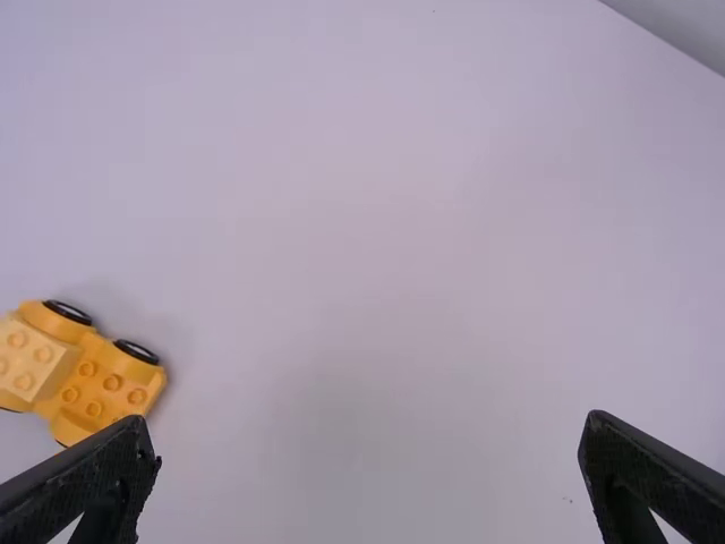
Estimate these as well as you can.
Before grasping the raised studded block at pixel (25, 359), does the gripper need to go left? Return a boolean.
true

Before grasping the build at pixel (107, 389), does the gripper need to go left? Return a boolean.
true

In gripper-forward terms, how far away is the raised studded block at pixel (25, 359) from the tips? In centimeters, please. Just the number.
11.7

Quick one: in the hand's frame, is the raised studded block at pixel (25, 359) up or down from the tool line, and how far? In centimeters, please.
6.6 down

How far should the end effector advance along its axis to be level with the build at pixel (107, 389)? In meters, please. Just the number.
0.122

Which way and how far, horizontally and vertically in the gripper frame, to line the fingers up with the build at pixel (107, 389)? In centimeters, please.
14.4 left, then 9.0 down

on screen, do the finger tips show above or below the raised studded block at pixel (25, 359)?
below

